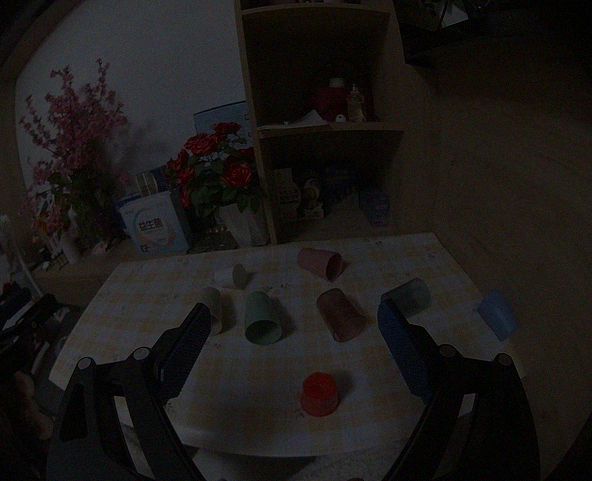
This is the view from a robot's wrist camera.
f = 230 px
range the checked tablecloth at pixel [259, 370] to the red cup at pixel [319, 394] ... 147 mm
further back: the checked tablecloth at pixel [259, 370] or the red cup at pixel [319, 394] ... the checked tablecloth
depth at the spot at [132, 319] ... 499 mm
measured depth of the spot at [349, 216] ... 907 mm
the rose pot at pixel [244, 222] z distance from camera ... 701 mm
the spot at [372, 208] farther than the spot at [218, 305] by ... 306 mm
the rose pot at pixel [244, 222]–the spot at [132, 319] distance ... 452 mm
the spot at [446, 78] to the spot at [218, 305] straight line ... 838 mm
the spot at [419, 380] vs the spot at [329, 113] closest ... the spot at [419, 380]
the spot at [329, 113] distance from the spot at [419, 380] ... 792 mm
